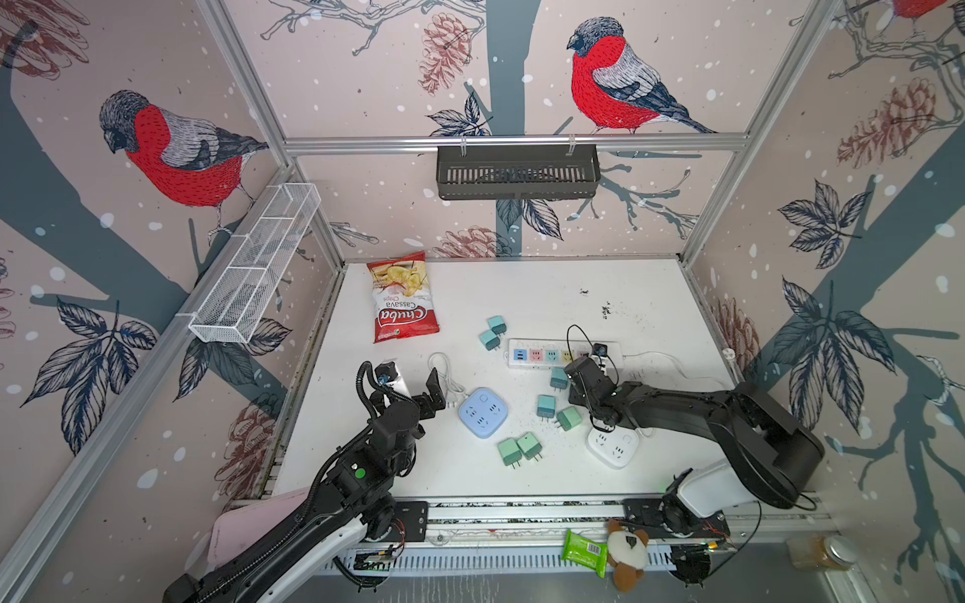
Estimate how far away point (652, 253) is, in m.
1.275
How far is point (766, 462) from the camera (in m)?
0.439
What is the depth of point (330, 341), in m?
1.044
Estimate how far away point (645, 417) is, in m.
0.609
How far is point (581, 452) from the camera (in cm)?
83.7
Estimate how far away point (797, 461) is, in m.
0.448
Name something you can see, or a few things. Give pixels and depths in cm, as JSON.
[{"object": "red white cassava chips bag", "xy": [403, 307], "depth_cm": 106.3}, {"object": "green plug adapter", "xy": [508, 448], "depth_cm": 83.5}, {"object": "green plug adapter", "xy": [531, 448], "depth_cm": 82.0}]
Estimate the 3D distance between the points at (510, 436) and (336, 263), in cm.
82.4
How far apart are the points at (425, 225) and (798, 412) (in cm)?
108.3
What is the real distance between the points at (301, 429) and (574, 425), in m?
0.658
